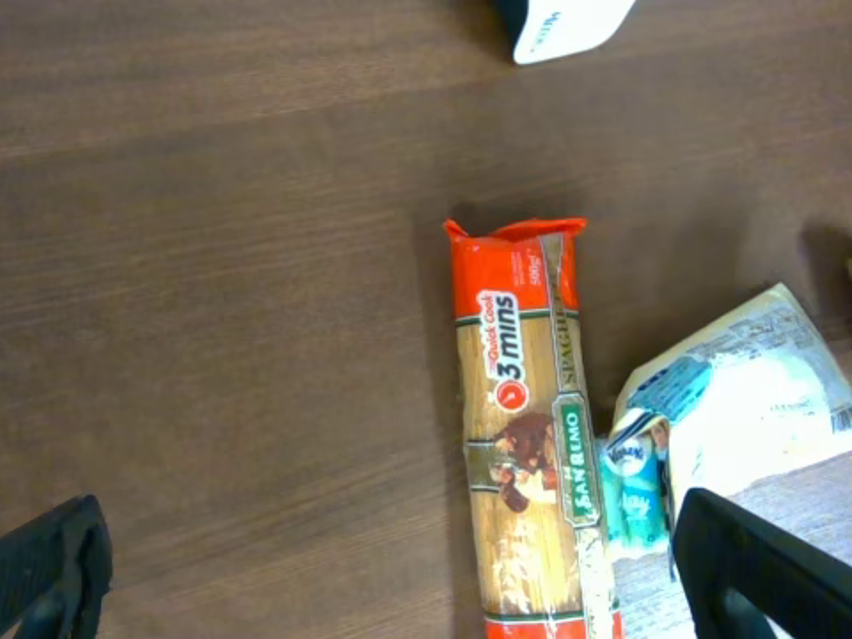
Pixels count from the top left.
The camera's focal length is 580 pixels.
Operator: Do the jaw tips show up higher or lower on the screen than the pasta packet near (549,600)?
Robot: Higher
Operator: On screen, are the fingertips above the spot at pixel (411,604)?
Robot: Yes
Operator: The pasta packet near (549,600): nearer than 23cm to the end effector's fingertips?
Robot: No
